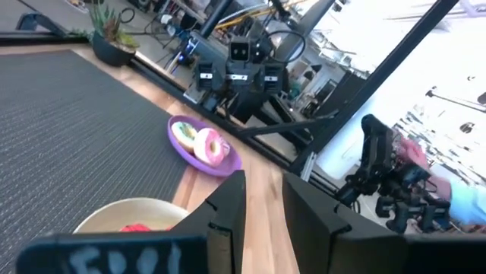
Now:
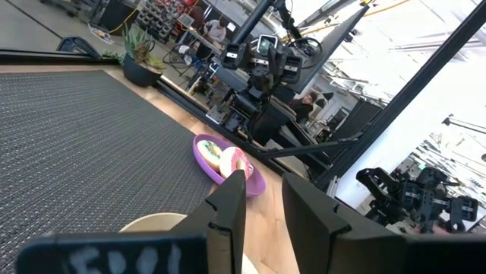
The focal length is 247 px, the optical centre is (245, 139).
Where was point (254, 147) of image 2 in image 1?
[232, 125]
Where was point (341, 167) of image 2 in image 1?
[318, 143]
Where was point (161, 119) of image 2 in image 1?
[135, 100]
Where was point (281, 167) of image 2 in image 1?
[261, 145]
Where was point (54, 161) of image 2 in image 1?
[17, 152]
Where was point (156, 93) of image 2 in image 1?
[131, 72]
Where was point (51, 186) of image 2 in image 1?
[15, 177]
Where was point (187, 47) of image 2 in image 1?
[170, 17]
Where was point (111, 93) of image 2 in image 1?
[80, 76]
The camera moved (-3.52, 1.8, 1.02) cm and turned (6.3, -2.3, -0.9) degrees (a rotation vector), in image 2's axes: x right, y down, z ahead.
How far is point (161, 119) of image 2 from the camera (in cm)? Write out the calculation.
In image 1: (135, 100)
Lens distortion: small
Without the rotation = (135, 100) rotated by (-6.3, 2.3, 0.9) degrees = (148, 126)
Parallax in x = 148 - 161 = -13 px
Pixels from centre = 148 - 245 = -97 px
Depth = (focal length × move right - pixels from centre × move ahead) / parallax = (247 × (-3.52) - (-97) × 1.02) / (-13) = (-869.44 - (-98.94)) / (-13) = -770.5 / (-13) = 59.3 cm
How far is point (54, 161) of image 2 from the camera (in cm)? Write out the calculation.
In image 1: (17, 152)
Lens distortion: small
Without the rotation = (17, 152) rotated by (-6.3, 2.3, 0.9) degrees = (32, 175)
Parallax in x = 32 - 54 = -22 px
Pixels from centre = 32 - 245 = -213 px
Depth = (focal length × move right - pixels from centre × move ahead) / parallax = (247 × (-3.52) - (-213) × 1.02) / (-22) = (-869.44 - (-217.26)) / (-22) = -652.18 / (-22) = 29.6 cm
